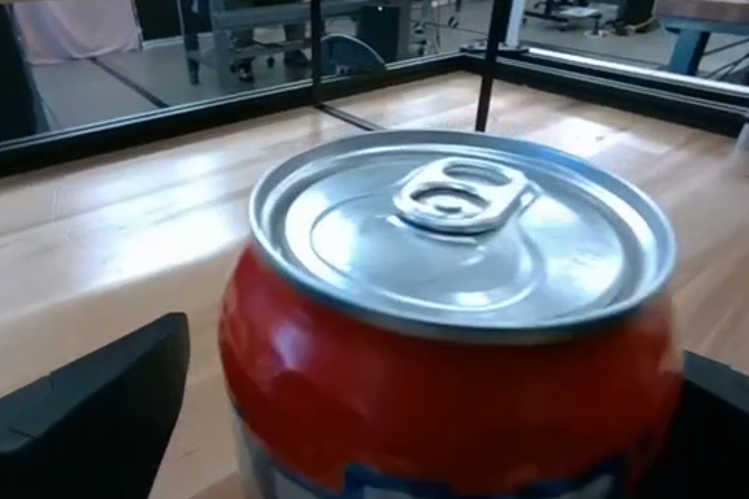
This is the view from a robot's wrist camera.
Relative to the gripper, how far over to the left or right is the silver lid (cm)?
Right: 0.7 cm.
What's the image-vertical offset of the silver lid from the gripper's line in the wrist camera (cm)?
Up: 3.5 cm.
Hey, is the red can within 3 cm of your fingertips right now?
No.
